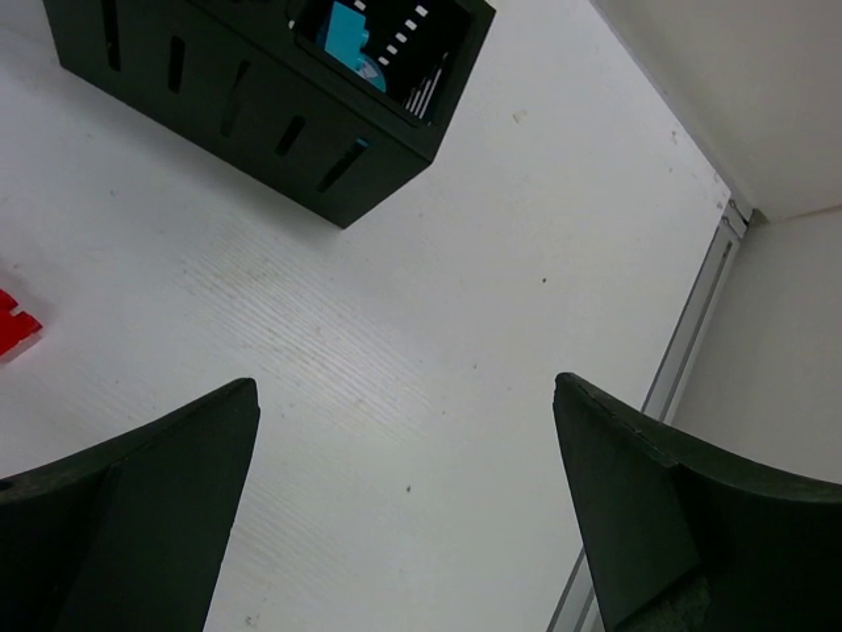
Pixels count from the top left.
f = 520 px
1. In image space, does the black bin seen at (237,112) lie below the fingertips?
no
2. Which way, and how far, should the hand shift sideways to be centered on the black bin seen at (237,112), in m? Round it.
0.09 metres left
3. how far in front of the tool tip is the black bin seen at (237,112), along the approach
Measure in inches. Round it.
7 inches
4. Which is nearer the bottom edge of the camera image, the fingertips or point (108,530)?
point (108,530)
